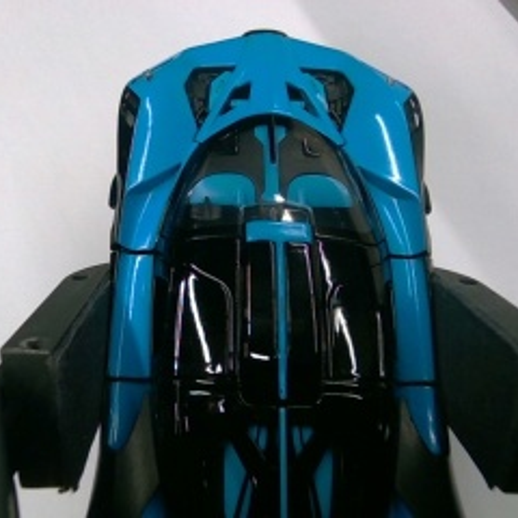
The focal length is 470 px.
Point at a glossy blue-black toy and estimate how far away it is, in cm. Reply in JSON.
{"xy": [273, 335], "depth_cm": 7.6}
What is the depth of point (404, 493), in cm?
7.0
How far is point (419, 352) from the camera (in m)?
0.078
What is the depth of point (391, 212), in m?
0.083
